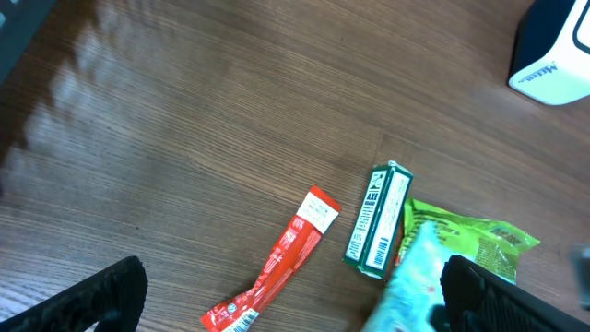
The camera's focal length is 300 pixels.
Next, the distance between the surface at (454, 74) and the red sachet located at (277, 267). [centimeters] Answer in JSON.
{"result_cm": 28.7}
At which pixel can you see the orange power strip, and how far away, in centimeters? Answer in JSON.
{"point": null, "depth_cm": null}
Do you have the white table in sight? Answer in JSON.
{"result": false}
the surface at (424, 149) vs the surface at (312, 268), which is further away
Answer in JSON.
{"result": "surface at (424, 149)"}
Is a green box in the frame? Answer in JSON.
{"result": true}
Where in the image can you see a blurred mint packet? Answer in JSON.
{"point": [415, 277]}
